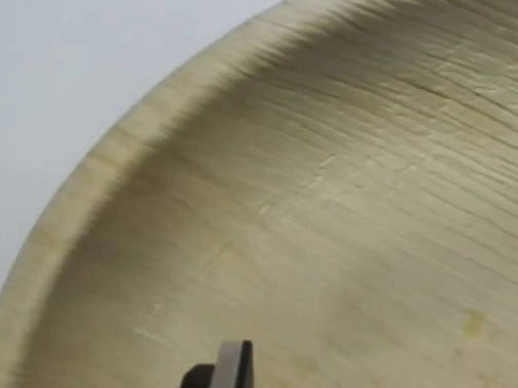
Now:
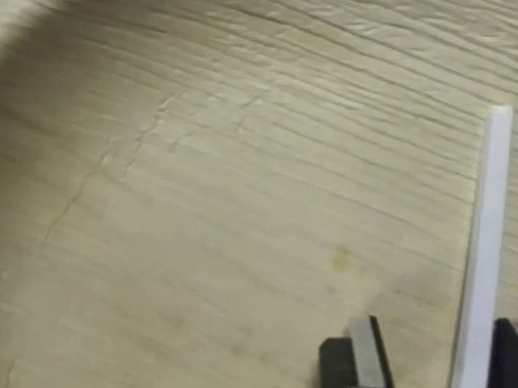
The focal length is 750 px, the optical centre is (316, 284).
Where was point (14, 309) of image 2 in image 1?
[162, 340]
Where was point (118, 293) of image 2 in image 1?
[258, 334]
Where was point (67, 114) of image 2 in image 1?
[236, 166]
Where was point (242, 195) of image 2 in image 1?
[386, 254]
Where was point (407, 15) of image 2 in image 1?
out of view
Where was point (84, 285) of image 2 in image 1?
[228, 323]
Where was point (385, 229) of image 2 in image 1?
out of view
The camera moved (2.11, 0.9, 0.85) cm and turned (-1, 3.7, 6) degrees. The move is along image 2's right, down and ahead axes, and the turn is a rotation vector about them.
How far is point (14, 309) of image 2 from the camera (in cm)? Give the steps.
In image 1: (162, 340)
Lens distortion: small
Without the rotation = (162, 340) rotated by (1, -3.7, -6) degrees = (117, 346)
Shift in x = 117 − 14 = 103 px
Pixels from centre = 117 − 316 = -199 px
Depth = (focal length × move right − pixels from centre × move ahead) / shift = (750 × 2.11 − (-199) × 0.85) / 103 = (1582.5 − (-169.15)) / 103 = 1751.65 / 103 = 17.0 cm
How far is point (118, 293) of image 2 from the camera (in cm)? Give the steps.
In image 1: (258, 334)
Lens distortion: small
Without the rotation = (258, 334) rotated by (1, -3.7, -6) degrees = (214, 330)
Shift in x = 214 − 118 = 96 px
Pixels from centre = 214 − 316 = -102 px
Depth = (focal length × move right − pixels from centre × move ahead) / shift = (750 × 2.11 − (-102) × 0.85) / 96 = (1582.5 − (-86.7)) / 96 = 1669.2 / 96 = 17.4 cm
